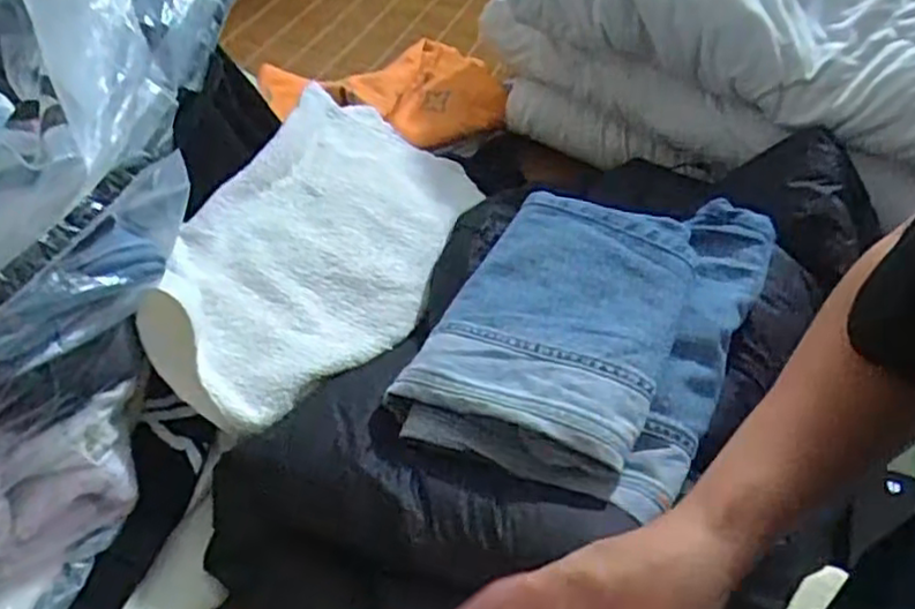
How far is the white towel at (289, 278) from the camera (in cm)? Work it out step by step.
Edge pixels: (421, 149), (186, 404)
Real size ≈ 27.5 cm
Size in pixels = √((421 - 186)² + (404 - 149)²) = 347 px
Focal length ≈ 780 px
Distance from the camera = focal length · real size / size in pixels = 780 · 27.5 / 347 = 61.8 cm
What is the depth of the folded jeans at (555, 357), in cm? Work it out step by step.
Edge pixels: (721, 198), (604, 501)
Real size ≈ 22.8 cm
Size in pixels = √((721 - 604)² + (501 - 198)²) = 325 px
Distance from the camera = focal length · real size / size in pixels = 780 · 22.8 / 325 = 54.7 cm
